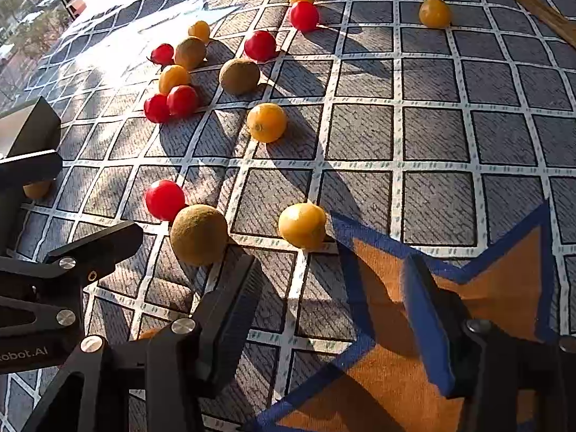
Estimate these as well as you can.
If I drag the yellow fruit at x=302, y=225 straight away from the kiwi, which way does it move in the image, right or left?
right
Suppose the robot wants the kiwi to leave its view as fast as possible. Should it rotate the camera left or right?
right
